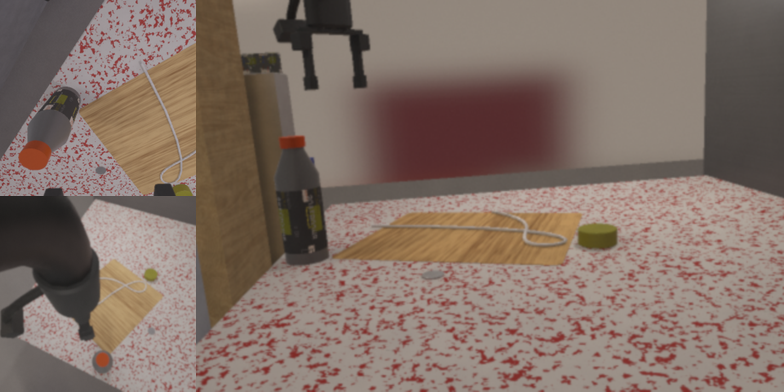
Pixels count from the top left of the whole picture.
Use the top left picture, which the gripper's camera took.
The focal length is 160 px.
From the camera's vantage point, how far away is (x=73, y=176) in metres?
0.397

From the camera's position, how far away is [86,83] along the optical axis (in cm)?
30.3

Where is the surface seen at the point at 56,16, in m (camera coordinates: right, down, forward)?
(-0.197, -0.397, 0.836)

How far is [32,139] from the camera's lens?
0.186 meters

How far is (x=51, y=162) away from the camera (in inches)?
15.09

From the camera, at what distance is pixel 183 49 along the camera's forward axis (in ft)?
0.885

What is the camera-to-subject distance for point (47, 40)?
0.883 m

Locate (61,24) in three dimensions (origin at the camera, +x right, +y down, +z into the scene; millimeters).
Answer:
(-178, -365, 848)

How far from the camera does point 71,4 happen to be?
0.811 metres

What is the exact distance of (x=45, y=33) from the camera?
870 mm

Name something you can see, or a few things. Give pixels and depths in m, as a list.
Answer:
- bottle [50, 128]: 0.195 m
- cylinder [182, 193]: 0.377 m
- coin [100, 170]: 0.383 m
